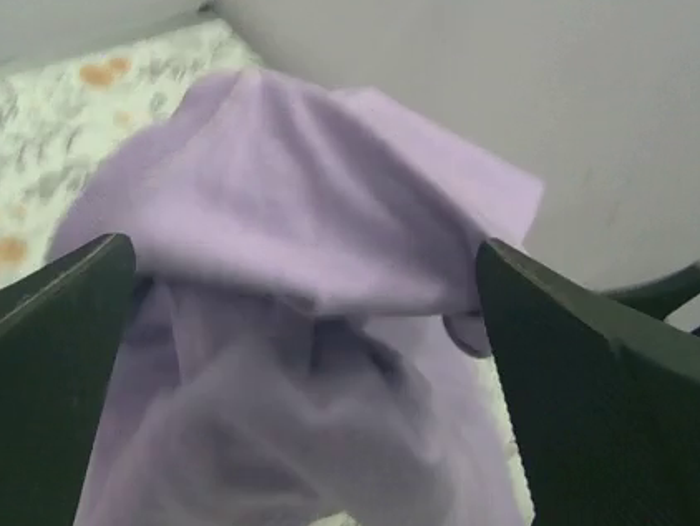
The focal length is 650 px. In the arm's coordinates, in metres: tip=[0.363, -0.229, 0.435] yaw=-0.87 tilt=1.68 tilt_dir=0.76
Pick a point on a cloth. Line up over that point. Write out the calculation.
Cloth: at (294, 387)
Spot straight below the gripper: (291, 258)
Error right in the image ≈ 0.014 m
Error up in the image ≈ -0.018 m
Image right, in the arm's axes = (cos(yaw), sin(yaw)) = (cos(-0.87), sin(-0.87)) = (0.645, -0.764)
Image up, in the arm's axes = (-sin(yaw), cos(yaw)) = (0.764, 0.645)
Move = error right · image right + error up · image up = 0.014 · (0.645, -0.764) + (-0.018) · (0.764, 0.645) = (-0.005, -0.022) m
Goal = tip + move = (0.363, -0.229) + (-0.005, -0.022) = (0.358, -0.251) m
Length of the move = √((-0.005)² + (-0.022)²) = 0.023 m
Lined up to begin with (within 0.02 m)? 0.023 ≥ 0.02, so no
